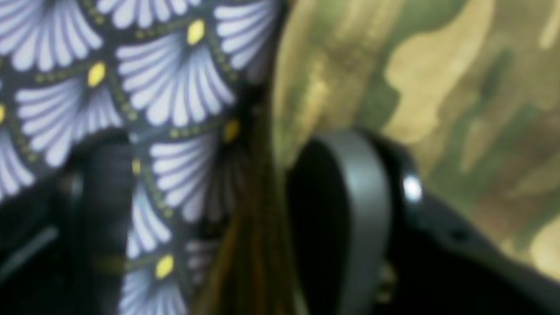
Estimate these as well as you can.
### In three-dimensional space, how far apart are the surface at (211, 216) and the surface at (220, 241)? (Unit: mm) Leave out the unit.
7

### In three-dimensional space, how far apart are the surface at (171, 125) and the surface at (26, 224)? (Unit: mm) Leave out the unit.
55

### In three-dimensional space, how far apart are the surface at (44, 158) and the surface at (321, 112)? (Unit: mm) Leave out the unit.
71

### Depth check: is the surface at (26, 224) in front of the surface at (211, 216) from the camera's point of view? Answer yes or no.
Yes

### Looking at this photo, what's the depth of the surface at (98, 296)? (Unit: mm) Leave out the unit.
93

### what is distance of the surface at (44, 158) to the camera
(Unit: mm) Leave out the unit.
121

